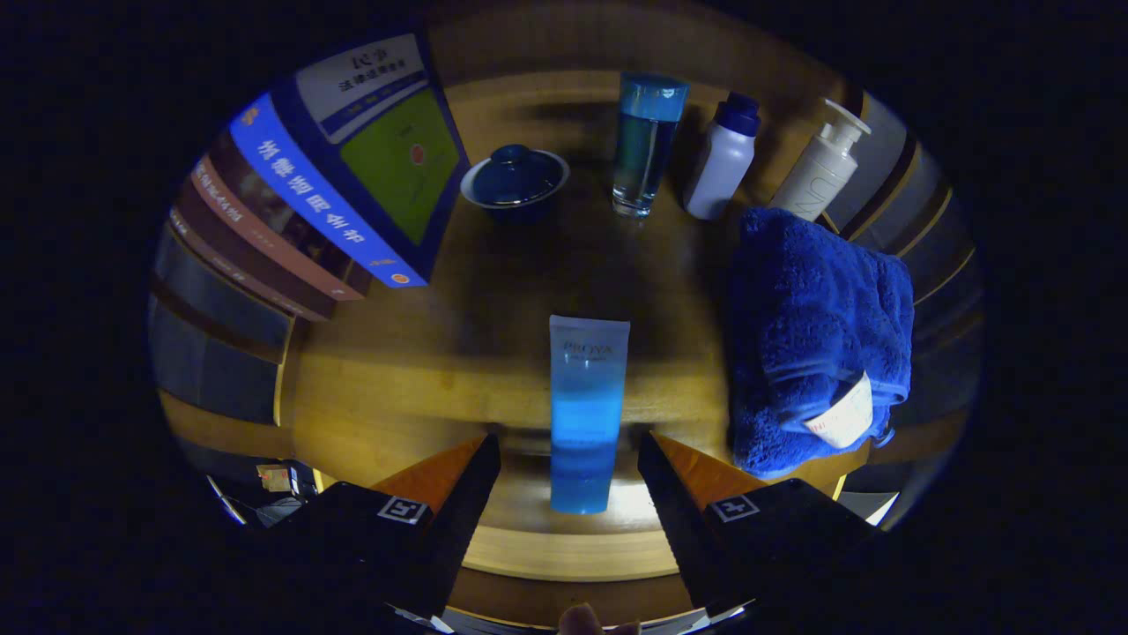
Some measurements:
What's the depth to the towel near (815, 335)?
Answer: 9.4 centimeters
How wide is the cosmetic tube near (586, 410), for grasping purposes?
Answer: 3.7 centimeters
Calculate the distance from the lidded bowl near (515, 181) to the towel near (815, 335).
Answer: 19.5 centimeters
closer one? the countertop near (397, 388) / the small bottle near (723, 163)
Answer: The small bottle
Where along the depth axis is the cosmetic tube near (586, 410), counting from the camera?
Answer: 14.3 centimeters
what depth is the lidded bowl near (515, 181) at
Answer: 16.1 centimeters
